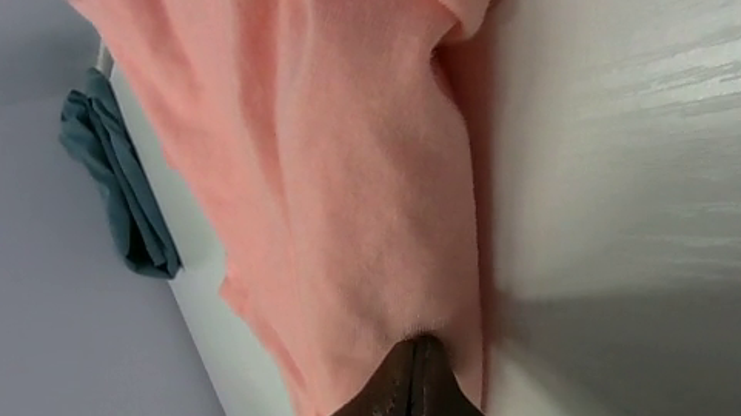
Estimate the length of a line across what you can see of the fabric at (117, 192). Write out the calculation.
Real span ≈ 18.1 cm
Edges: (77, 91), (151, 276)
Span in the image = √((151 − 77)² + (276 − 91)²) = 199 px
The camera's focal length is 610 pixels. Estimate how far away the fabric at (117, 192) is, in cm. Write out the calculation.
Depth = focal length × real span ÷ span in the image = 610 × 18.1 ÷ 199 = 55.5 cm
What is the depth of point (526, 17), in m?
0.102
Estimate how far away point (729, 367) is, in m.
0.093
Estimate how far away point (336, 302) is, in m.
0.153
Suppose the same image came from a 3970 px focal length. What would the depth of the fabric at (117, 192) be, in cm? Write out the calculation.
Depth = focal length × real span ÷ span in the image = 3970 × 18.1 ÷ 199 = 361.1 cm
